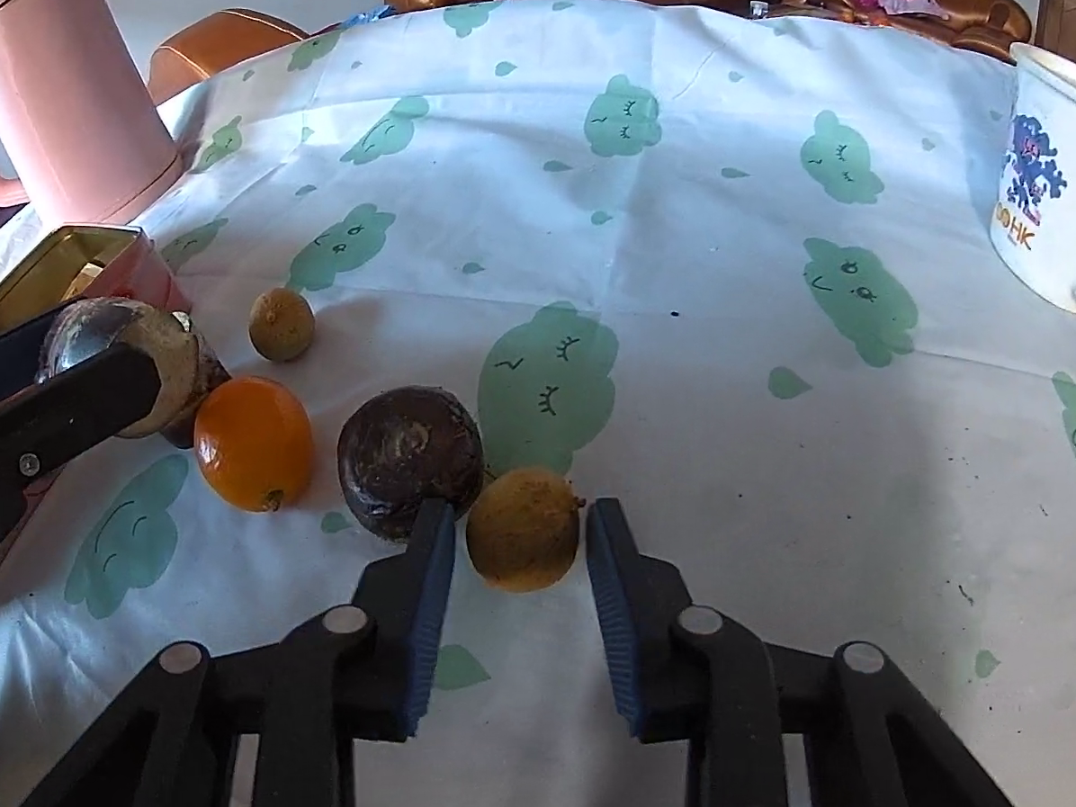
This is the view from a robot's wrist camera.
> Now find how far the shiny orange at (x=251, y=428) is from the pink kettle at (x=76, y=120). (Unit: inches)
I get 14.0 in.
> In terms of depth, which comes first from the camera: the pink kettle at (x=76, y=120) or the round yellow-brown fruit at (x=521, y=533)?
Going with the round yellow-brown fruit.
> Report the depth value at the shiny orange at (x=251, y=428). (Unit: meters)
The camera is 0.137 m from the shiny orange at (x=251, y=428).
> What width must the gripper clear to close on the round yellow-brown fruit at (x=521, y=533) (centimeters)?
I'd say 2.4 cm.
